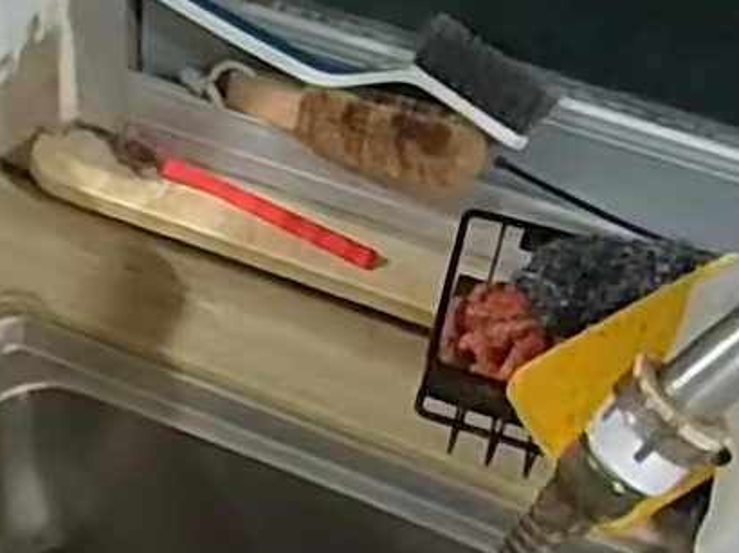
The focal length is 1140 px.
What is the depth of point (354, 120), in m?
0.64
